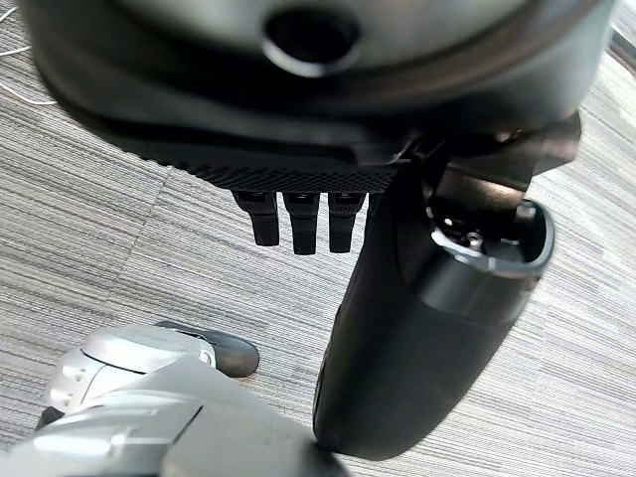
Is the point at [386, 285] in excess of 30 millimetres from the lens?
1) No
2) Yes
Answer: 2) Yes
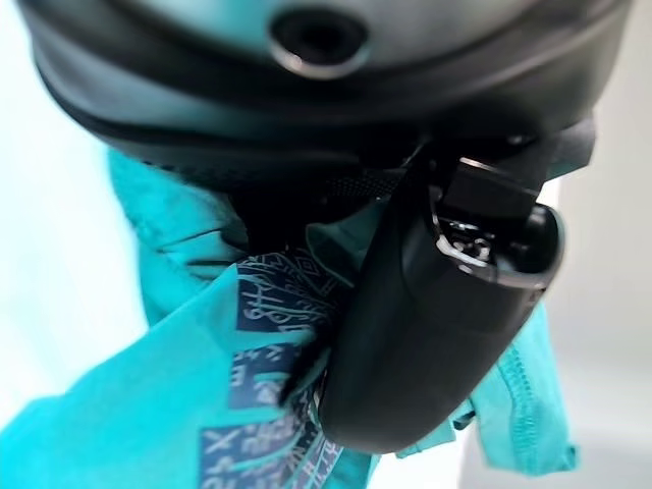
Is the point at [175, 361] in excess of 30 millimetres from the lens?
1) No
2) Yes
Answer: 2) Yes
